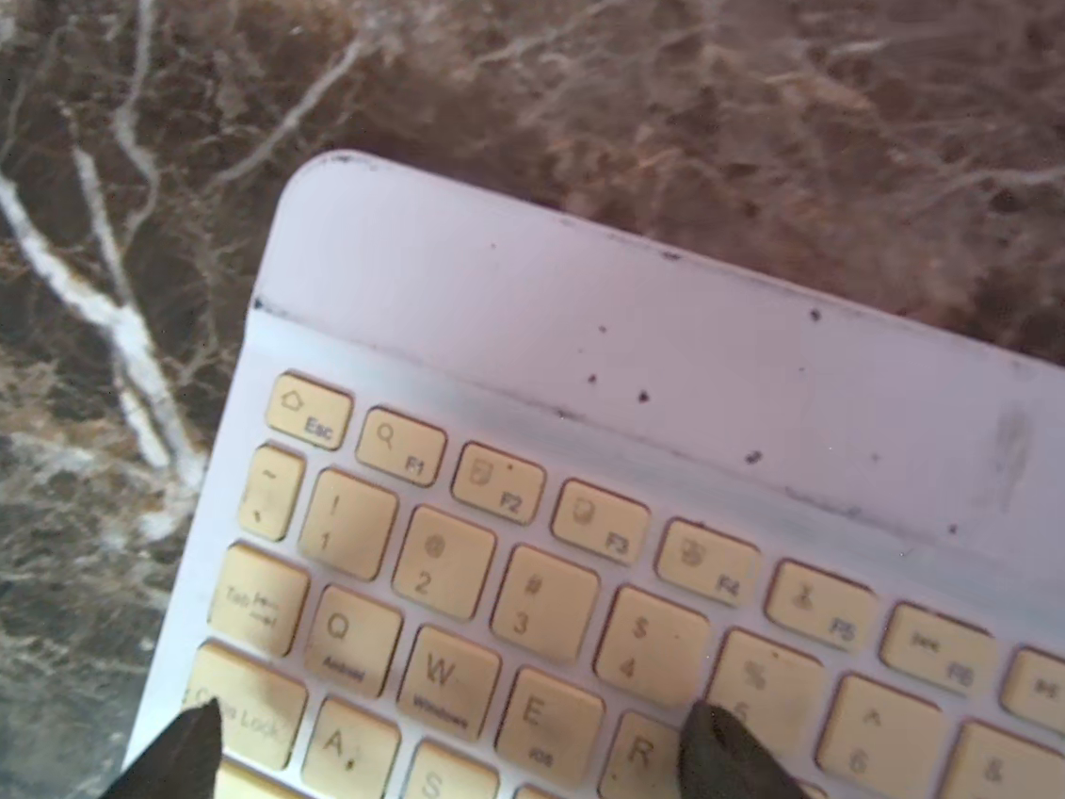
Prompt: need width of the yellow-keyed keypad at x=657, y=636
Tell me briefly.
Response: Looks like 1.5 centimeters.

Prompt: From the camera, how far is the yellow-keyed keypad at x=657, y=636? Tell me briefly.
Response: 9.3 centimeters from the camera.

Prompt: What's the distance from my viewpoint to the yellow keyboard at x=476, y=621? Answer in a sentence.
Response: I'd estimate 9.7 centimeters.

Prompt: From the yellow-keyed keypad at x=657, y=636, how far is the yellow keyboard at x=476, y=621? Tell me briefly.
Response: 2.7 centimeters

